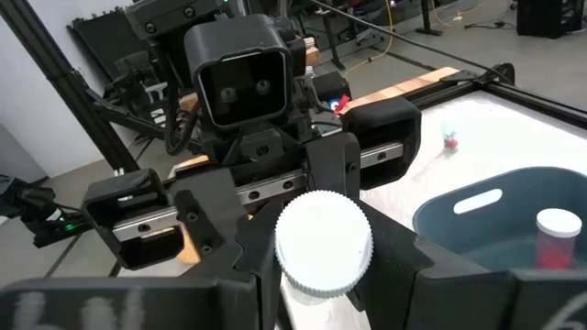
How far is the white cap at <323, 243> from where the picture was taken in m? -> 0.07
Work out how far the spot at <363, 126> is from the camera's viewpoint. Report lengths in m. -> 0.17
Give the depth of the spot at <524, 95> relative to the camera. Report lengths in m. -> 0.50
